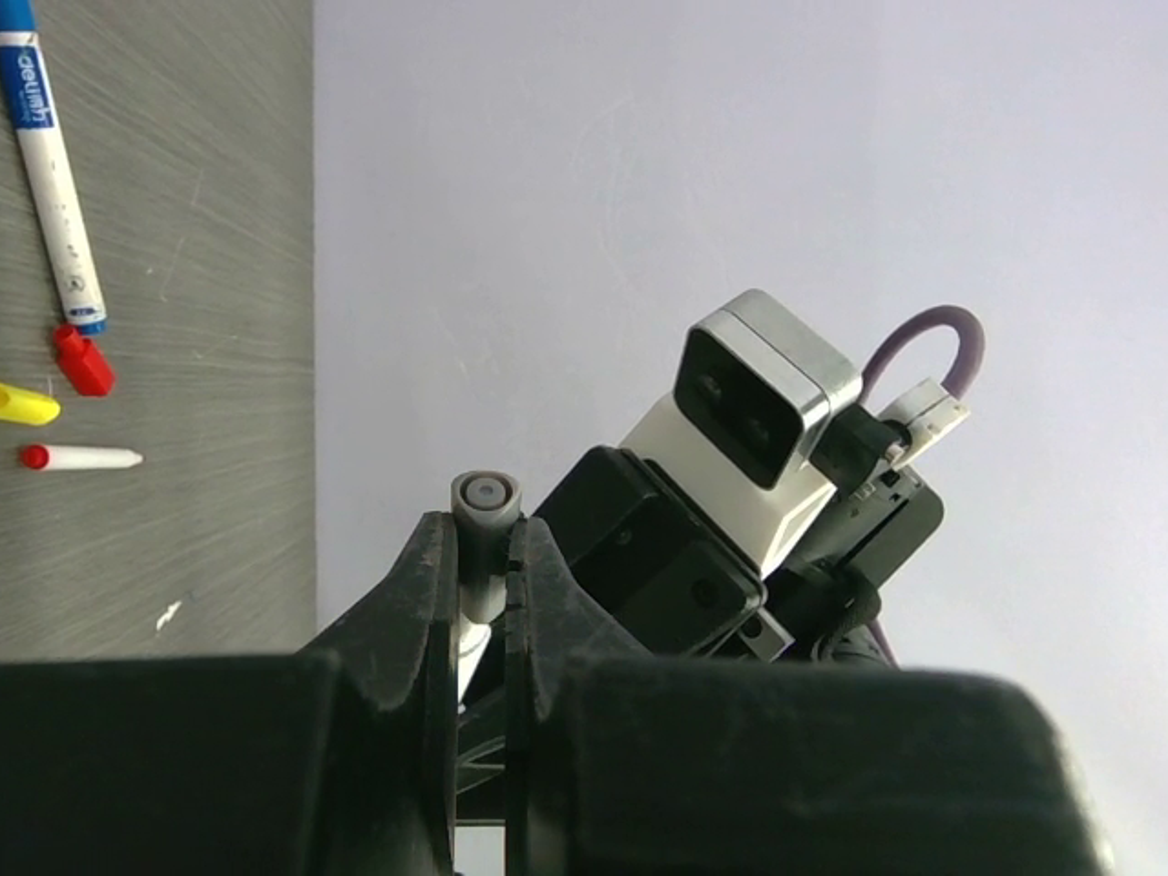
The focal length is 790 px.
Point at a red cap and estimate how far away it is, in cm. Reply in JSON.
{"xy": [83, 360], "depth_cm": 31.8}
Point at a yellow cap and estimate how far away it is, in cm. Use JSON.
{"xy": [15, 404], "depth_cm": 27.9}
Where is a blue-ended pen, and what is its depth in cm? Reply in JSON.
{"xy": [46, 156], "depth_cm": 29.2}
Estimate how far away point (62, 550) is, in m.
0.322
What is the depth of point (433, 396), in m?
0.707
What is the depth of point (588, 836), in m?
0.031
